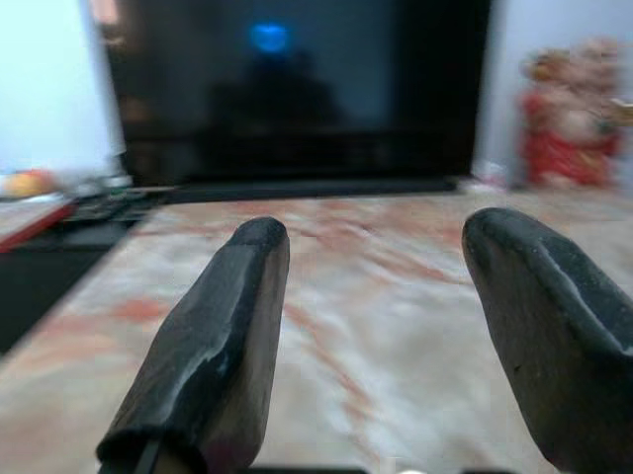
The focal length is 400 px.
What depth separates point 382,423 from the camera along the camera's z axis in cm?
28.8

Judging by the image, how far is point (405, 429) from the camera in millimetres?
282

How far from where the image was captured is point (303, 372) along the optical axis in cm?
33.7

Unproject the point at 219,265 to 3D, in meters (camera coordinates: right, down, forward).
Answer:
(-0.018, 0.006, 0.073)

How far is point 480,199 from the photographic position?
0.800 metres

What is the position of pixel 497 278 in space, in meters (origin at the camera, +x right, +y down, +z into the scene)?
(0.039, 0.010, 0.085)

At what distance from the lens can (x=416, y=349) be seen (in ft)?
1.188

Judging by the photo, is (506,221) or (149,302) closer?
(506,221)

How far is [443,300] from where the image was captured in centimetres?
43.6

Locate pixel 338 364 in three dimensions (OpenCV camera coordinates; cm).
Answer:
(2.0, 11.4, 34.5)

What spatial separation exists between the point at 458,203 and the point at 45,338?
0.685 meters

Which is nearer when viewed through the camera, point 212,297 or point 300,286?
point 212,297

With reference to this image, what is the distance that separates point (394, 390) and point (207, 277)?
0.934 ft

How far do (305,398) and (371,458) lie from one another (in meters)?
0.070

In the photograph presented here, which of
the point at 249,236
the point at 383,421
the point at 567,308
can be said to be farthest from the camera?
the point at 383,421

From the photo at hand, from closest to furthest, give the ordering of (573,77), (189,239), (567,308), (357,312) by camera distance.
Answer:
(567,308) → (357,312) → (189,239) → (573,77)

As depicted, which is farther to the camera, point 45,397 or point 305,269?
point 305,269

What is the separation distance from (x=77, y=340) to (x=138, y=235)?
0.926 feet

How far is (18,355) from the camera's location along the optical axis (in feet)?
1.208

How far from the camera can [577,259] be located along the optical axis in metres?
0.069

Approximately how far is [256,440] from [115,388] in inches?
12.25

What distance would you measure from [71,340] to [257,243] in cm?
39.5

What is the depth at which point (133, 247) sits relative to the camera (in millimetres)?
591
